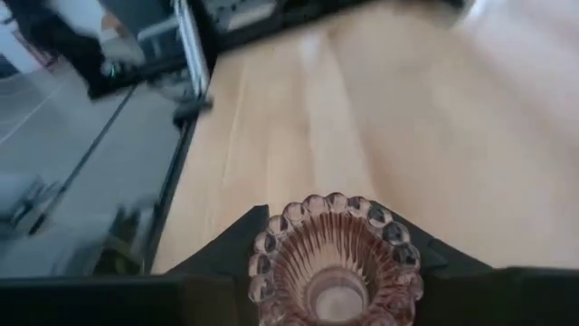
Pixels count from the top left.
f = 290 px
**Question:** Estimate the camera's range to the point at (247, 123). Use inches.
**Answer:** I'd say 13.9 in.

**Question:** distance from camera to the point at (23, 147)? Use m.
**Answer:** The depth is 2.650 m.

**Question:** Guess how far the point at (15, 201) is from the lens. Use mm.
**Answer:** Somewhere near 583 mm.

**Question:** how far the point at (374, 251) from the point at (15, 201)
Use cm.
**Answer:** Somewhere around 76.2 cm.

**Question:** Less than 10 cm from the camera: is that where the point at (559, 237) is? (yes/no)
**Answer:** No

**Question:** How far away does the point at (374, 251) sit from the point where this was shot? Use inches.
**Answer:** It's 3.1 in away.

